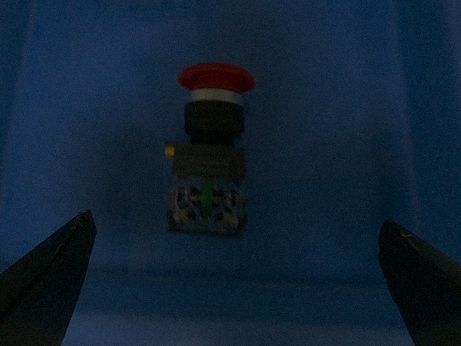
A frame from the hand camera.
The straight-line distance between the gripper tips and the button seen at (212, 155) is 2.0 inches.
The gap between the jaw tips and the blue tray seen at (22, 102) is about 6.0 inches.
